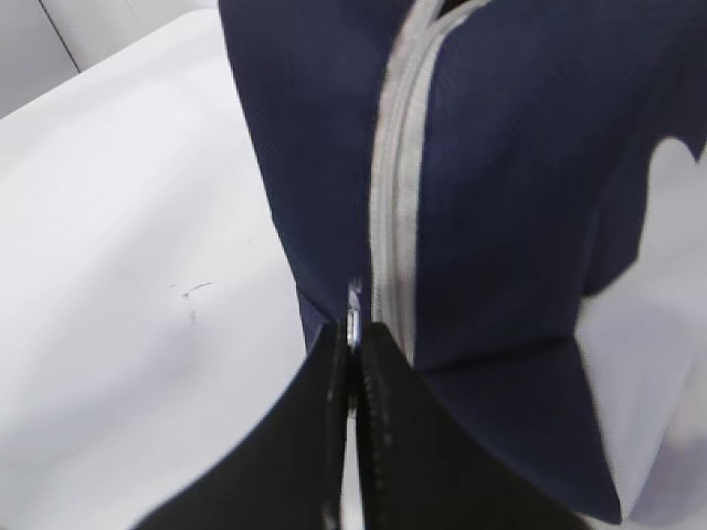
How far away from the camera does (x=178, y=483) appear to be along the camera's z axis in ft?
0.845

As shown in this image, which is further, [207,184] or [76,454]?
[207,184]

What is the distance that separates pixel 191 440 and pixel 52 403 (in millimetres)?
98

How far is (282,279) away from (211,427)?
98mm

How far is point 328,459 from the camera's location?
2.74 inches

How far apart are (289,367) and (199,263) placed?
118 mm

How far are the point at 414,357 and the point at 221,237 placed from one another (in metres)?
0.260

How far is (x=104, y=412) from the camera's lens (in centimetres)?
29.7

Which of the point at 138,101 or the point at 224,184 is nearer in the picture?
the point at 224,184

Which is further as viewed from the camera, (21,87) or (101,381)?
(21,87)

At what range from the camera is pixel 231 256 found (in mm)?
364

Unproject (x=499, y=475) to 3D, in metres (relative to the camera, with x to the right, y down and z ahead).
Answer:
(0.017, 0.028, 0.066)

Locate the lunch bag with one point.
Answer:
[497, 166]

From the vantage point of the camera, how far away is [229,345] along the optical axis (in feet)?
1.013

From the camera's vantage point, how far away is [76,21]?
38.60 inches

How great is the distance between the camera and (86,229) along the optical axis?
1.399ft

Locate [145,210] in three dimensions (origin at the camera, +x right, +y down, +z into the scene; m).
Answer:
(-0.166, -0.027, 0.429)

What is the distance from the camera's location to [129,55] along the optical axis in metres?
0.723
